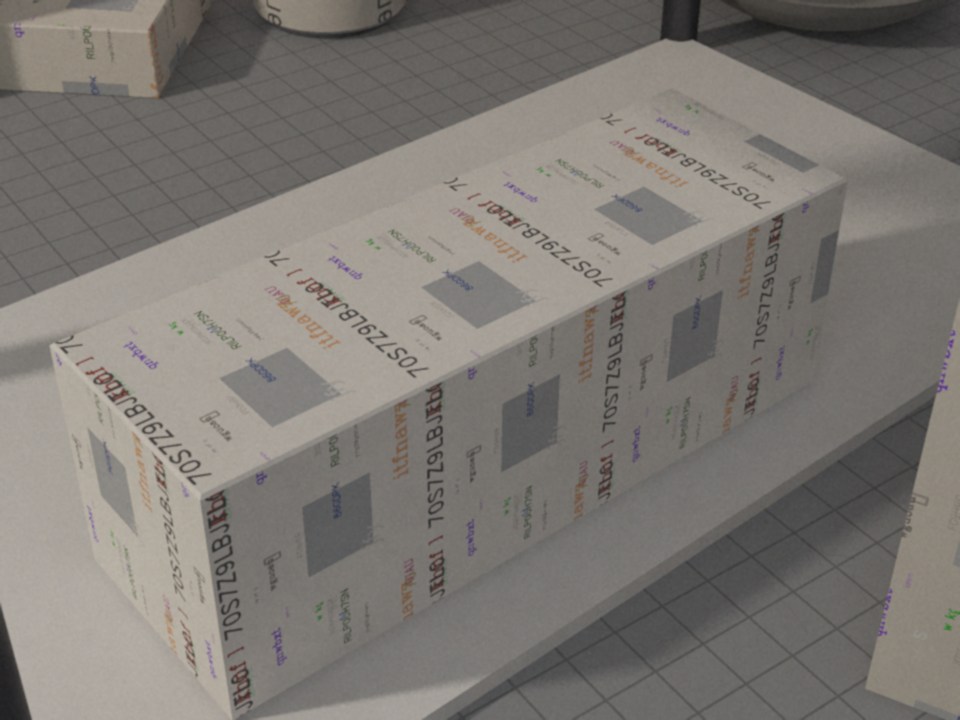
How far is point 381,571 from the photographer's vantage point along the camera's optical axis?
14.09 inches

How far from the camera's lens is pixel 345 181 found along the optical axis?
0.538 m

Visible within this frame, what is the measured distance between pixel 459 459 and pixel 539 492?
36 mm

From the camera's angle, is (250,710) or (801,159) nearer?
(250,710)

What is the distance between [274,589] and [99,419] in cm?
5.4

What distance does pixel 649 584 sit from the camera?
0.392 m

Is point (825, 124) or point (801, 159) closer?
point (801, 159)

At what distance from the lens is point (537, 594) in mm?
382

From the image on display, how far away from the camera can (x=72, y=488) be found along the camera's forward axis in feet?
1.351

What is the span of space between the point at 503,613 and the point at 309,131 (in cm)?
26.1

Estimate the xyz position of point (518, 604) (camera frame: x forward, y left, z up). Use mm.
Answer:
(379, -10, -61)

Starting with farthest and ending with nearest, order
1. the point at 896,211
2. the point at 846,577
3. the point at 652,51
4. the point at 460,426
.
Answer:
the point at 652,51, the point at 896,211, the point at 846,577, the point at 460,426

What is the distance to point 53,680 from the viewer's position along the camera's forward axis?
1.178 ft

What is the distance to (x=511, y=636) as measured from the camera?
1.216 ft

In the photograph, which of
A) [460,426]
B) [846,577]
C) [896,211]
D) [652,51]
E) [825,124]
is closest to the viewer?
[460,426]

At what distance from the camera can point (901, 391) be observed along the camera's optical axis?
0.446m

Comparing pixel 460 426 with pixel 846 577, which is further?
pixel 846 577

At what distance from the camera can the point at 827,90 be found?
0.606m

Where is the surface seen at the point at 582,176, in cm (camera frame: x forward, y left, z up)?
(40.6, -2.7, 4.9)

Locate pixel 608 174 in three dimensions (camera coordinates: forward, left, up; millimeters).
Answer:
(407, -34, 50)

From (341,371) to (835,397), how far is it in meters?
0.171

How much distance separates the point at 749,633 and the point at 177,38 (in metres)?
0.364

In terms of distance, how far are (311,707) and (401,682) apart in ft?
0.072
